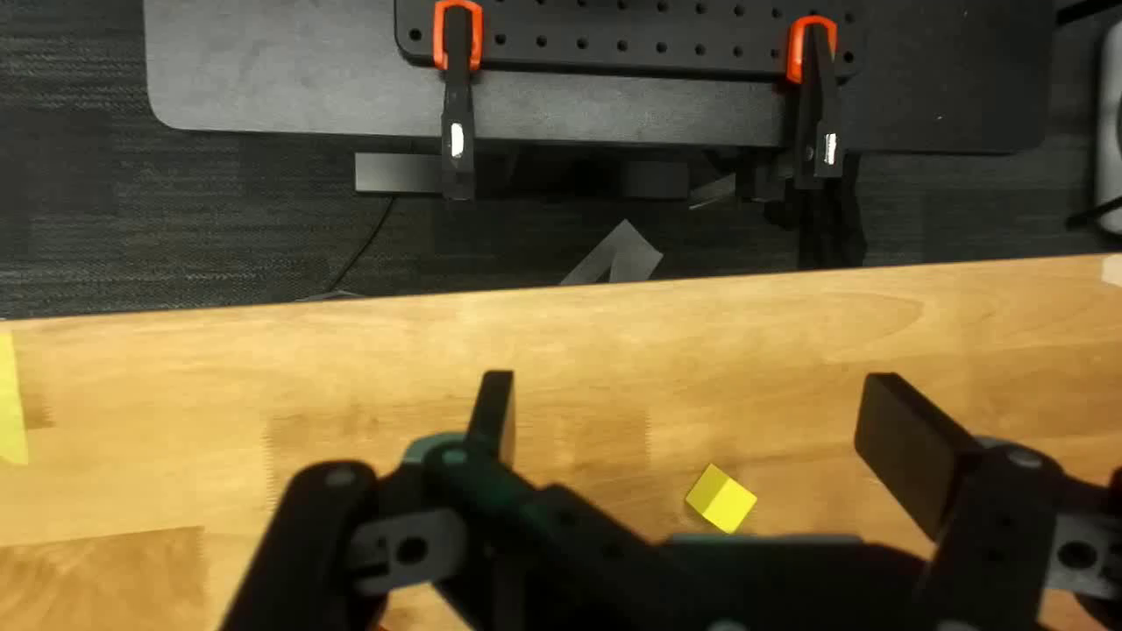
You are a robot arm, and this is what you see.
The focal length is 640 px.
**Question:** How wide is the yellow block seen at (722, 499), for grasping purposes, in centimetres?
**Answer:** About 4.3 cm.

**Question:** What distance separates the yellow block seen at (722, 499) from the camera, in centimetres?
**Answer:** About 46.2 cm.

